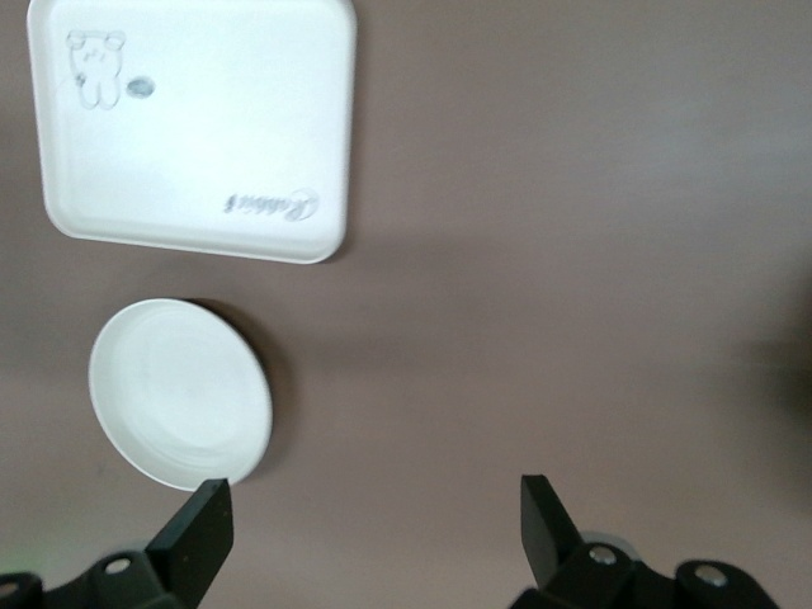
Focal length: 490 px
Operator: What lateral offset do the fingertips have to make up to be aligned with the plate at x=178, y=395 in centimeters? Tell me briefly.
Robot: Something like 22.1 cm to the left.
Operator: How far is the tray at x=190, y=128 displaced sideways from the gripper fingers in centimeters? Answer in a sentence.
Robot: My estimate is 17.8 cm to the left.
Operator: Report the depth value at the tray. (Unit: centimeters) Answer in a sentence.
Robot: Its depth is about 42.7 cm.
Operator: Tell me how much farther the gripper must advance to line up with the plate. (Unit: centimeters) Tell me briefly.
Robot: Close to 33.0 cm.
Operator: Compute the up-down displacement of the tray from the gripper's pointing axis in the gripper frame. (Unit: centimeters) Tell me briefly.
Robot: Just 18.4 cm up.
